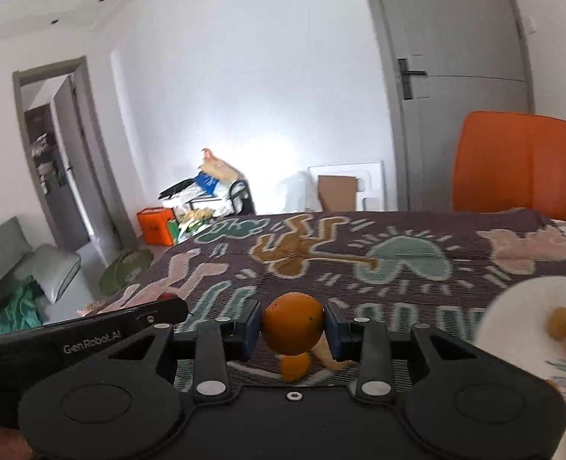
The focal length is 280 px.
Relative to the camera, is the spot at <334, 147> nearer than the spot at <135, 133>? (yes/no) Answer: Yes
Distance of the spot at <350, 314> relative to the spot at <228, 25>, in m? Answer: Roughly 1.94 m in a straight line.
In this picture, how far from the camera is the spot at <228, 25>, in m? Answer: 1.48 m or so.
